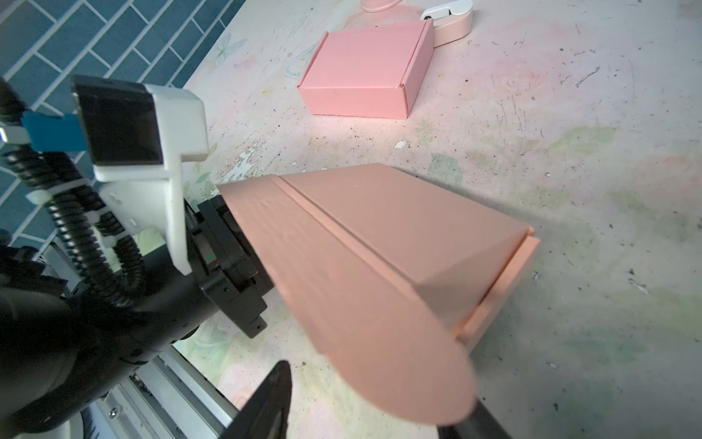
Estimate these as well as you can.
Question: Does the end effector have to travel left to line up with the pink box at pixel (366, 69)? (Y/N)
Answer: N

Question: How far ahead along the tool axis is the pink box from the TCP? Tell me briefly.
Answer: 28.6 centimetres in the pointing direction.

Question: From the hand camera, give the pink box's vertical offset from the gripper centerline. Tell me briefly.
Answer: I'd say 11.5 centimetres up.

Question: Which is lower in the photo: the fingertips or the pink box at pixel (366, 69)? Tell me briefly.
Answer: The fingertips are lower in the photo.

